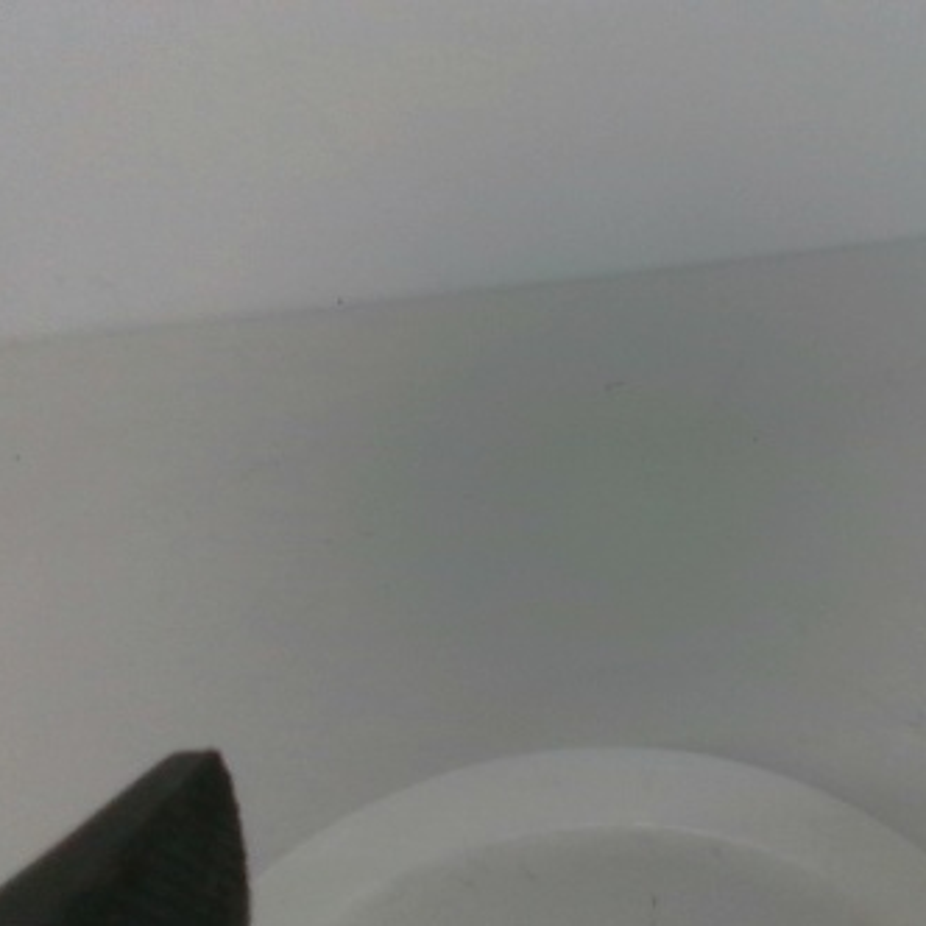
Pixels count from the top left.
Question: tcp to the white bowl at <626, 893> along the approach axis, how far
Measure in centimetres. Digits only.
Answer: 15.2

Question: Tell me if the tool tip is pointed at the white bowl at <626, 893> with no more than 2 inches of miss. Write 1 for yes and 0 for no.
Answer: 0

